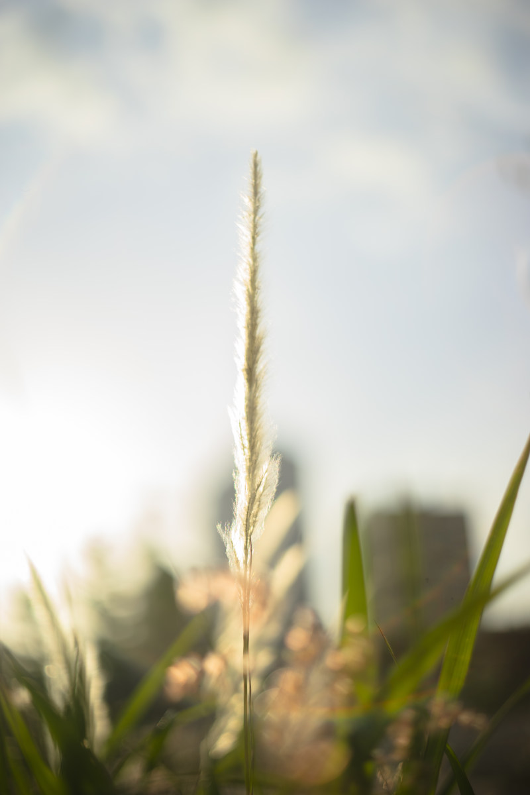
viewer distance to the blurred grass blade located at (152, 684) (centimetres): 32
d(the blurred grass blade located at (152, 684), the feathery plume located at (250, 393)) (centimetres): 17
the feathery plume located at (250, 393) depth (from camera) (centimetres): 23
